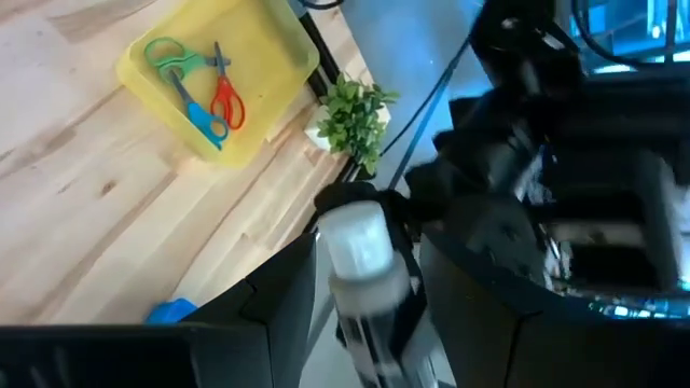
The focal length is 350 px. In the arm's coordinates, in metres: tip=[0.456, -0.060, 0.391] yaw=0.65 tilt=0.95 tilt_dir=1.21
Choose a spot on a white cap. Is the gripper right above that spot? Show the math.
White cap: pixel (353, 230)
Going straight down, the gripper lands at: (61, 230)
Offset right in the image ~ 0.017 m
Offset up in the image ~ 0.006 m
Image right, in the arm's axes = (cos(yaw), sin(yaw)) = (cos(0.65), sin(0.65)) = (0.796, 0.605)
Image up, in the arm's axes = (-sin(yaw), cos(yaw)) = (-0.605, 0.796)
Move = offset right * image right + offset up * image up = 0.017 * (0.796, 0.605) + 0.006 * (-0.605, 0.796) = (0.010, 0.015) m
Goal = tip + move = (0.456, -0.060) + (0.010, 0.015) = (0.466, -0.045) m
Distance to move = sqrt(0.010**2 + 0.015**2) = 0.018 m
Lined up (within 0.02 m)? 0.018 < 0.02, so yes
